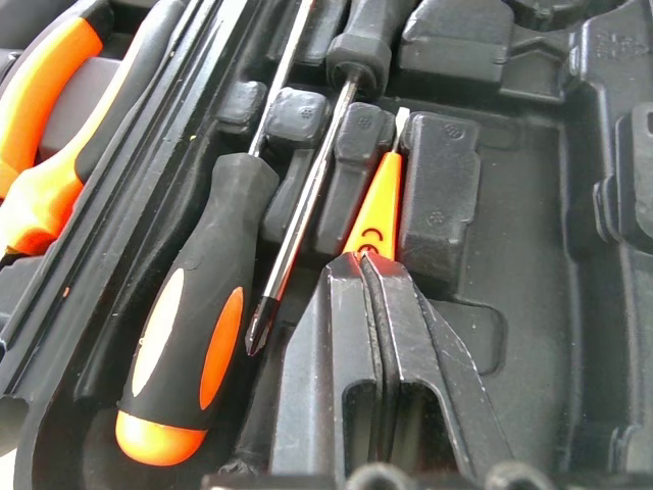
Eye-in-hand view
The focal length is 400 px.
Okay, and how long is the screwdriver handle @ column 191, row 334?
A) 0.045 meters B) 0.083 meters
B

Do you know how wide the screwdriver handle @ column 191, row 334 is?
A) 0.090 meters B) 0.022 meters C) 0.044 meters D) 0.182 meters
B

